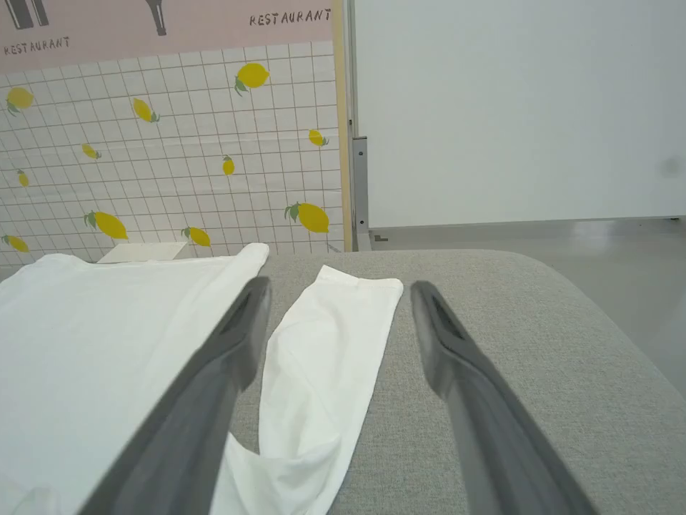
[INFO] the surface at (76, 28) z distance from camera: 27.5 inches.
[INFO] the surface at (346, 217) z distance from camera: 36.0 inches.
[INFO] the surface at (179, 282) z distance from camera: 16.0 inches.
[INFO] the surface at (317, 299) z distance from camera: 14.6 inches.
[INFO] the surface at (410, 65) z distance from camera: 34.9 inches.
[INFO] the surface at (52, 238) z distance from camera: 38.4 inches.
